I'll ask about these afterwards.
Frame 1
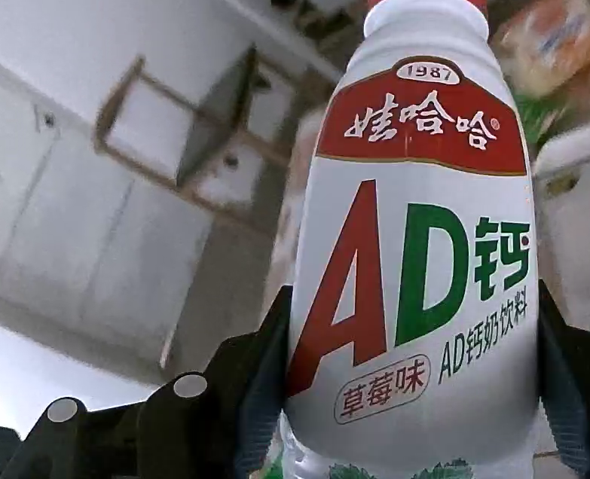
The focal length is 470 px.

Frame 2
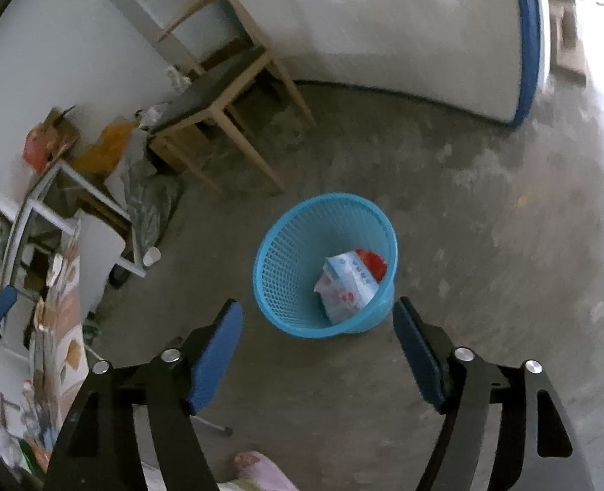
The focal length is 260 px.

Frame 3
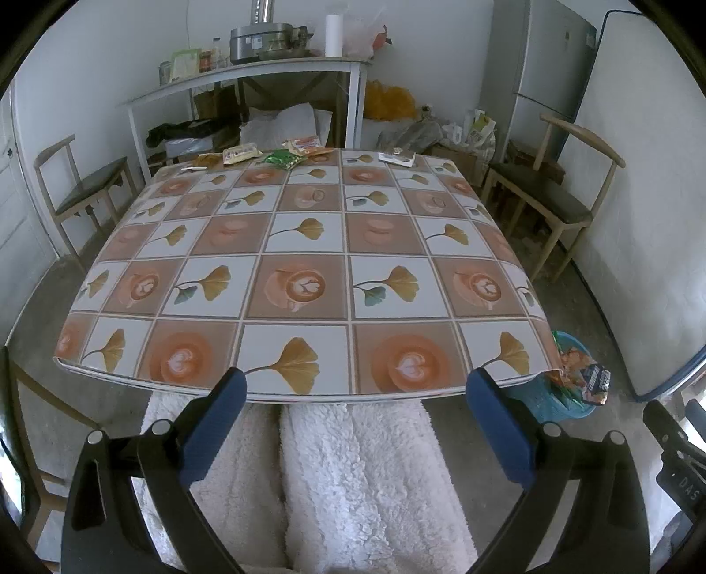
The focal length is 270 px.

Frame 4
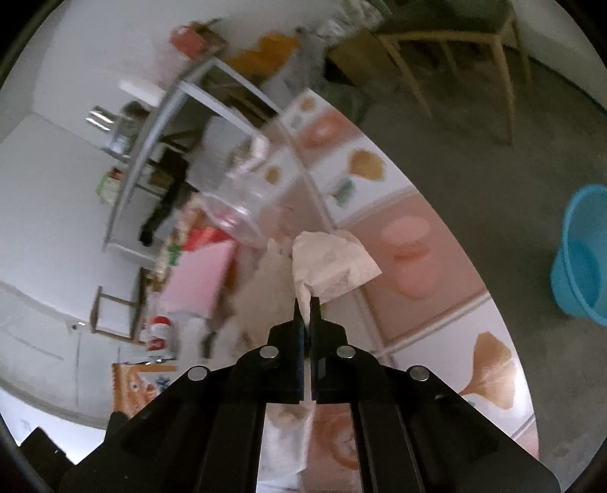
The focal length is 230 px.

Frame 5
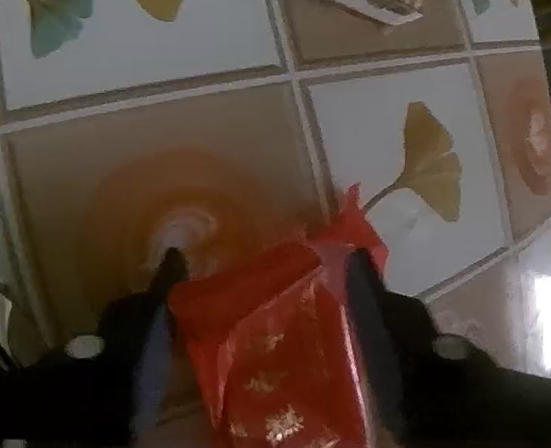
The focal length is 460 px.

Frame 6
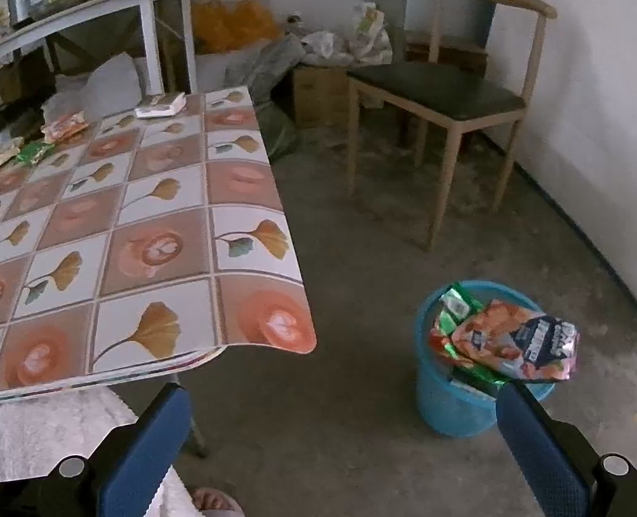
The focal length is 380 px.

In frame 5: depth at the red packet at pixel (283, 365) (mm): 121
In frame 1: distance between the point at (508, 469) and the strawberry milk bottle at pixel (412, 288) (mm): 43
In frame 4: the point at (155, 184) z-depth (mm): 1586
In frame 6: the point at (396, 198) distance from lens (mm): 1178
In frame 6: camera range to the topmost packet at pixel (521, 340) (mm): 507
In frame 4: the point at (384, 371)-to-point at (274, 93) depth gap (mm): 1157
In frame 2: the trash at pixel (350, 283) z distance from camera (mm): 456
